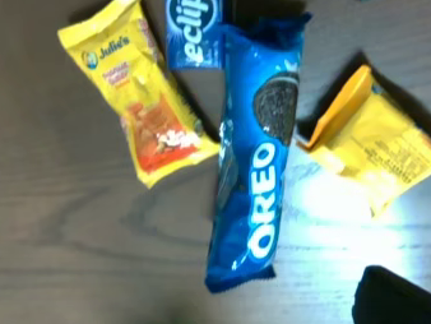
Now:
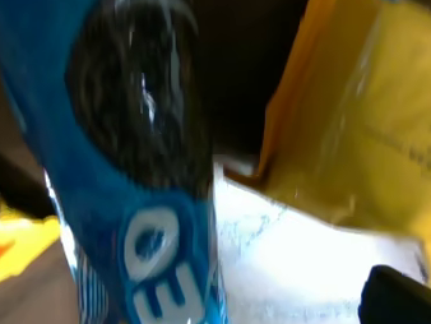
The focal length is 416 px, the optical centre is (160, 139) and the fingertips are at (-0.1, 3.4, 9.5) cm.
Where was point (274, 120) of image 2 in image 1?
[321, 127]
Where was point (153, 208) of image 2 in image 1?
[268, 143]
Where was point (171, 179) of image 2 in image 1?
[276, 135]
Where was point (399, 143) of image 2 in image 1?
[362, 145]
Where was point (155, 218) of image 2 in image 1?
[268, 146]
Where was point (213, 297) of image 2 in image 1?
[279, 184]
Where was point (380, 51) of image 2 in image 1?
[365, 111]
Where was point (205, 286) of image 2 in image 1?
[278, 178]
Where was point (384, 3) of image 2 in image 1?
[372, 93]
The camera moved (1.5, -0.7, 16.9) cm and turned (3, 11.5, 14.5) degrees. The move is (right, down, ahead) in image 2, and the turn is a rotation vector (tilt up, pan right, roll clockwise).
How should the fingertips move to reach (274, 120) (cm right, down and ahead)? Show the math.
In image 1: (321, 127)
Lens distortion: small
With the camera's turn undone = (321, 127) rotated by (-3, -11.5, -14.5) degrees = (226, 121)
Shift in x = 226 - 274 = -48 px
Pixels from centre = 226 - 160 = 66 px
Depth = (focal length * move right - pixels from centre * move ahead) / shift = (416 * 1.5 - 66 * 16.9) / (-48) = (624 - 1115.4) / (-48) = -491.4 / (-48) = 10.2 cm
Right of the camera = (x - centre x) * depth / focal length = (274 - 160) * 10.2 / 416 = 2.8 cm
Down from the camera = (y - centre y) * depth / focal length = (120 - 139) * 10.2 / 416 = -0.5 cm
Offset = (right, down, depth) - fingertips = (2.8, -0.5, 10.2) - (-0.1, 3.4, 9.5) = (2.9, -3.9, 0.7) cm
Would closing now pinch that exact spot? no
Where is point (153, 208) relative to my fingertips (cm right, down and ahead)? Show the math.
In image 1: (268, 143)
Lens distortion: small
With the camera's turn undone = (268, 143) rotated by (-3, -11.5, -14.5) degrees = (183, 148)
Shift in y = 148 - 208 = -60 px
Pixels from centre = 148 - 139 = 9 px
Depth = (focal length * move down - pixels from centre * move ahead) / shift = (416 * (-0.7) - 9 * 16.9) / (-60) = (-291.2 - 152.1) / (-60) = -443.3 / (-60) = 7.4 cm
Right of the camera = (x - centre x) * depth / focal length = (153 - 160) * 7.4 / 416 = -0.1 cm
Down from the camera = (y - centre y) * depth / focal length = (208 - 139) * 7.4 / 416 = 1.2 cm
Offset = (right, down, depth) - fingertips = (-0.1, 1.2, 7.4) - (-0.1, 3.4, 9.5) = (0.0, -2.2, -2.1) cm
Would closing now pinch that exact spot? no
